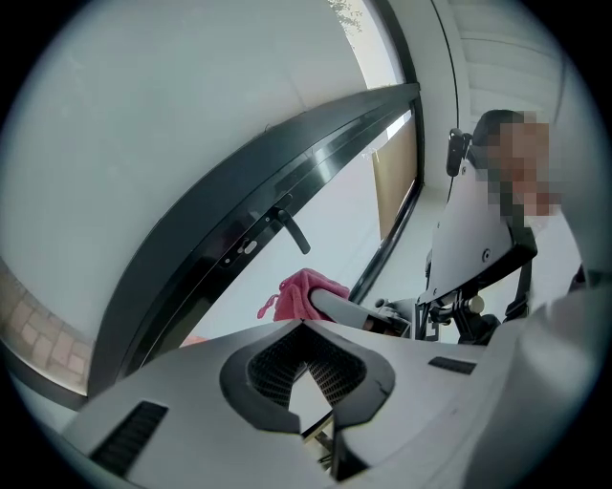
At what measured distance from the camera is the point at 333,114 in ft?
0.921

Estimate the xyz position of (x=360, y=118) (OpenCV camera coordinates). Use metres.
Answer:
(0.144, -0.335, 0.319)

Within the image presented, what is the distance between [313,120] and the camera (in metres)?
0.263

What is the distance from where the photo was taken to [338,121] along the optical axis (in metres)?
0.287

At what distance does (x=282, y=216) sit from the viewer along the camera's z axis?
0.277m

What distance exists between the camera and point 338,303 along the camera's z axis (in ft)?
0.510

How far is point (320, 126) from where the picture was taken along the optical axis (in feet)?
0.883

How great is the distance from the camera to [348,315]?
14.8 cm

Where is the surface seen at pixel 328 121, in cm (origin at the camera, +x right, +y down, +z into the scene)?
(4.7, -27.1, 27.6)

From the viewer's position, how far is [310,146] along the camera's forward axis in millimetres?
266

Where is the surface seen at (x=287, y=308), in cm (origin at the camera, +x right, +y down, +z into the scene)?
(-2.5, 8.4, 16.6)

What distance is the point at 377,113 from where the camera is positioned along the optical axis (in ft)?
1.157
